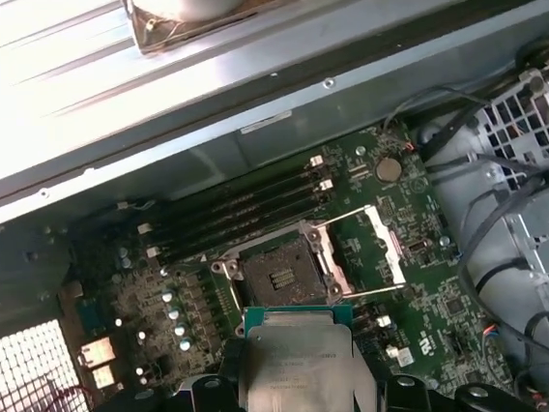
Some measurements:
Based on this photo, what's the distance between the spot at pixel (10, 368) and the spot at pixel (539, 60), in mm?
about 389 millimeters
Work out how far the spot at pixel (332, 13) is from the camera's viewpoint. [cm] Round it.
about 35 centimeters
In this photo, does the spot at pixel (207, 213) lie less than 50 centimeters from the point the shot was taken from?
yes
